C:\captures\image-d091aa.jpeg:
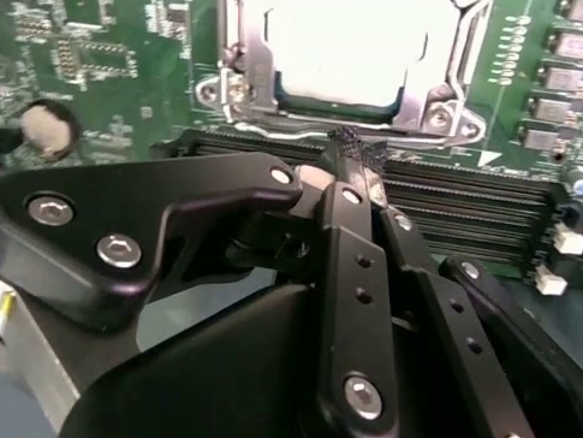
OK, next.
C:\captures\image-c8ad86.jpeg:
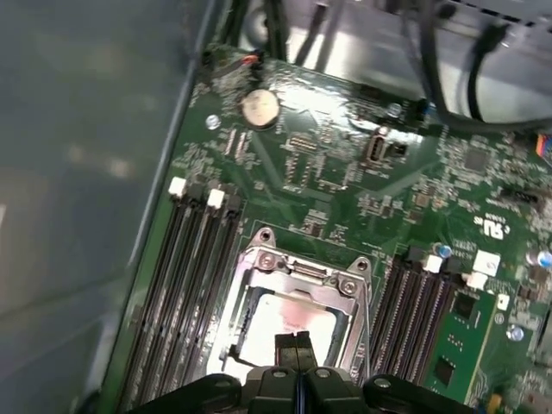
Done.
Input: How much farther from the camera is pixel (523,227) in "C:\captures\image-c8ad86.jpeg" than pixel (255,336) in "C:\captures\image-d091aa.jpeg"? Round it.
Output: 11 cm
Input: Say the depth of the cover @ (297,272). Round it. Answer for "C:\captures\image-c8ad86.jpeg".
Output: 18 cm
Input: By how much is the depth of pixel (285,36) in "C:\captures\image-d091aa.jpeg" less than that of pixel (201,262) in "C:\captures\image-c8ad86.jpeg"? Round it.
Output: 4 cm
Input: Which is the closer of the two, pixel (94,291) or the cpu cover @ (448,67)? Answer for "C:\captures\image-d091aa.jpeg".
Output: pixel (94,291)
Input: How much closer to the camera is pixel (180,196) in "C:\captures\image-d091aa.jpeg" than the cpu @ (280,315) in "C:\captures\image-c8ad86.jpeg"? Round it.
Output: 9 cm
